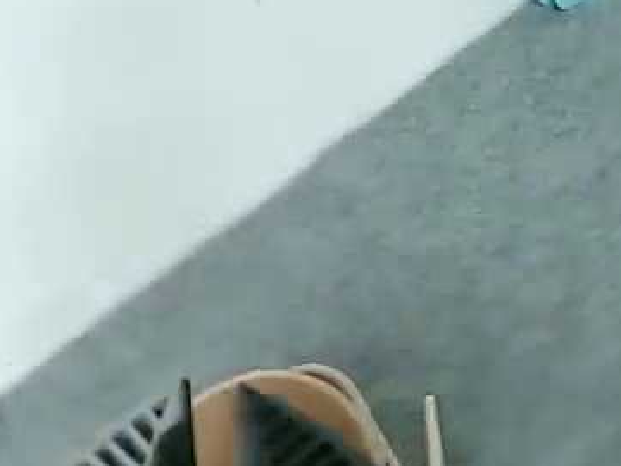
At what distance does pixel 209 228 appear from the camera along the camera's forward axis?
0.595m

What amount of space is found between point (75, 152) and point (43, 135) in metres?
0.025

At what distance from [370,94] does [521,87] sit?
0.374 feet

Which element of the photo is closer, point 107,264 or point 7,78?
point 7,78

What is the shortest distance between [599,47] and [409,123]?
143mm

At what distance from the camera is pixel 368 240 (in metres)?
0.522

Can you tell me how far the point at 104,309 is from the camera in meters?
0.572

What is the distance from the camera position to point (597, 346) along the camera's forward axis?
438mm

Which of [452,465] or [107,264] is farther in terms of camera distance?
[107,264]

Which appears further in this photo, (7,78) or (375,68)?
(375,68)

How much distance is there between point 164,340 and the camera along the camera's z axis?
1.672ft

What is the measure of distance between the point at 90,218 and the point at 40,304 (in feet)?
0.240

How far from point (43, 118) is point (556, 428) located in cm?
34.3

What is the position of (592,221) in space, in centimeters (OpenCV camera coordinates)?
(17.2, -0.6, 49.1)

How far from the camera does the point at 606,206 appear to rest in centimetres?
49.6

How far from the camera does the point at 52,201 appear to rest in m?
0.502

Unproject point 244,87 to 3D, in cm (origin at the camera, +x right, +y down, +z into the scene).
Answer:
(-4.6, -10.1, 54.8)

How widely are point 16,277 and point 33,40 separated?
0.529ft

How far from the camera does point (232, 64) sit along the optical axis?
531 millimetres

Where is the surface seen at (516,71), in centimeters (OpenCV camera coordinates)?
(14.9, -11.6, 58.8)

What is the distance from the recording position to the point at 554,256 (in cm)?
48.0
